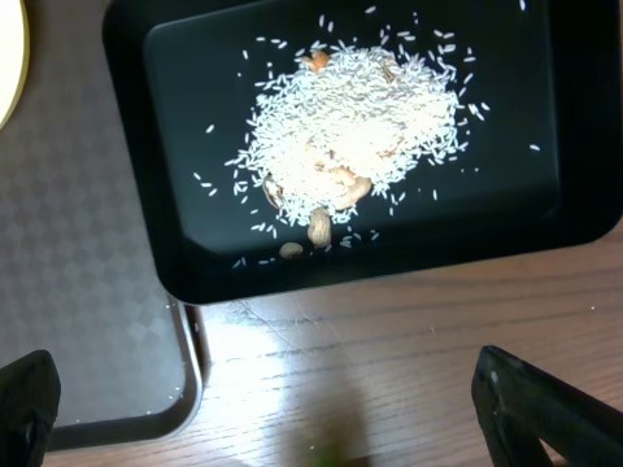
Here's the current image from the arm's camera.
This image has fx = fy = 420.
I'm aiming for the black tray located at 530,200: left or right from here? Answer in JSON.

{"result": "right"}

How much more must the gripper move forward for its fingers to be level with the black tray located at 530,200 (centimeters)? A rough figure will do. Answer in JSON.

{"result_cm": 18}

